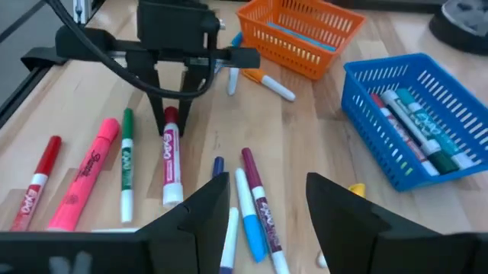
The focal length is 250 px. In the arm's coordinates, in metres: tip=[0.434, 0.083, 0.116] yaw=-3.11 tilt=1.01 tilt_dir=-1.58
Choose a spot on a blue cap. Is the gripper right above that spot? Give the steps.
Blue cap: pixel (253, 227)
Where the gripper would land: (249, 248)
Error right in the image ~ 0.003 m
Error up in the image ~ 0.016 m
Image right, in the arm's axes = (cos(yaw), sin(yaw)) = (cos(-3.11), sin(-3.11)) = (-1.000, -0.032)
Image up, in the arm's axes = (-sin(yaw), cos(yaw)) = (0.032, -1.000)
Move = error right * image right + error up * image up = 0.003 * (-1.000, -0.032) + 0.016 * (0.032, -1.000) = (-0.002, -0.016) m
Goal = tip + move = (0.434, 0.083) + (-0.002, -0.016) = (0.432, 0.067) m
Length of the move = sqrt((-0.002)**2 + (-0.016)**2) = 0.016 m
Lined up (within 0.02 m)? 0.016 < 0.02, so yes
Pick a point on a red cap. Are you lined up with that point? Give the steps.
Red cap: pixel (46, 163)
Where the gripper would land: (249, 248)
Error right in the image ~ -0.202 m
Error up in the image ~ 0.076 m
Image right, in the arm's axes = (cos(yaw), sin(yaw)) = (cos(-3.11), sin(-3.11)) = (-1.000, -0.032)
Image up, in the arm's axes = (-sin(yaw), cos(yaw)) = (0.032, -1.000)
Move = error right * image right + error up * image up = -0.202 * (-1.000, -0.032) + 0.076 * (0.032, -1.000) = (0.204, -0.070) m
Goal = tip + move = (0.434, 0.083) + (0.204, -0.070) = (0.638, 0.013) m
Length of the move = sqrt(0.204**2 + (-0.070)**2) = 0.216 m
Lined up (within 0.02 m)? 0.216 >= 0.02, so no
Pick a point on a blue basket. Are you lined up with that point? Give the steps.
Blue basket: pixel (410, 71)
Where the gripper would land: (249, 248)
Error right in the image ~ 0.200 m
Error up in the image ~ 0.201 m
Image right, in the arm's axes = (cos(yaw), sin(yaw)) = (cos(-3.11), sin(-3.11)) = (-1.000, -0.032)
Image up, in the arm's axes = (-sin(yaw), cos(yaw)) = (0.032, -1.000)
Move = error right * image right + error up * image up = 0.200 * (-1.000, -0.032) + 0.201 * (0.032, -1.000) = (-0.194, -0.207) m
Goal = tip + move = (0.434, 0.083) + (-0.194, -0.207) = (0.240, -0.124) m
Length of the move = sqrt((-0.194)**2 + (-0.207)**2) = 0.284 m
Lined up (within 0.02 m)? 0.284 >= 0.02, so no
